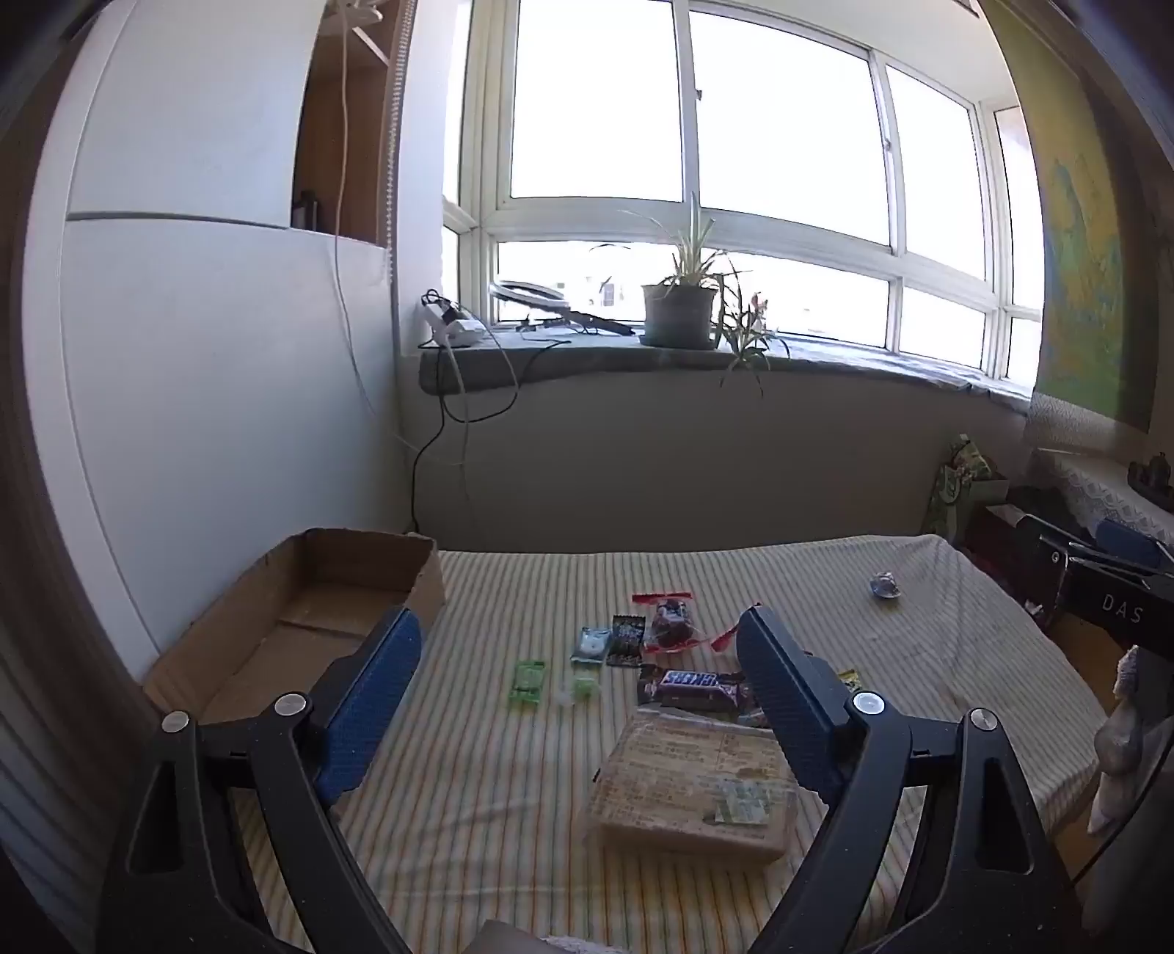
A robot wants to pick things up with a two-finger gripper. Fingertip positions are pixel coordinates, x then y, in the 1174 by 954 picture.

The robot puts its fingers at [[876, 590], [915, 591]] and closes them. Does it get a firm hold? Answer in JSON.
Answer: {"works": false, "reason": "finger_hits_object"}

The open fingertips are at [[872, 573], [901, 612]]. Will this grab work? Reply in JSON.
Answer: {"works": true}

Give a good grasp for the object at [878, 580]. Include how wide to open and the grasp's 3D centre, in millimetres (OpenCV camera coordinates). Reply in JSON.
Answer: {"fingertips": [[862, 592], [902, 591]], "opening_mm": 53, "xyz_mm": [323, 110, 391]}

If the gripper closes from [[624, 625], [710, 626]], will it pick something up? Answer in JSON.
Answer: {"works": true}

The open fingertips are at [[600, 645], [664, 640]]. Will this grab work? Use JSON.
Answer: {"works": false, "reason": "finger_hits_object"}

